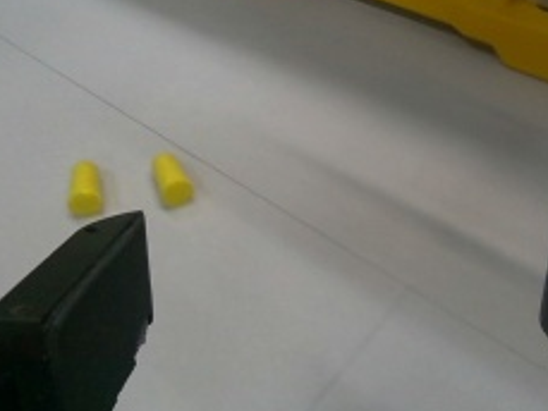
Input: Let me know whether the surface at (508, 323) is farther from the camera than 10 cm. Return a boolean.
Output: true
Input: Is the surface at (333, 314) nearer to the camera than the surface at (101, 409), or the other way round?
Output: surface at (101, 409)
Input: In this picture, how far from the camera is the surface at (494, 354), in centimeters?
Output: 15.8
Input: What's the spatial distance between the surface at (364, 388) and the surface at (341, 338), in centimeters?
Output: 1.8
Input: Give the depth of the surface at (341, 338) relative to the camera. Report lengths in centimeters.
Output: 16.7
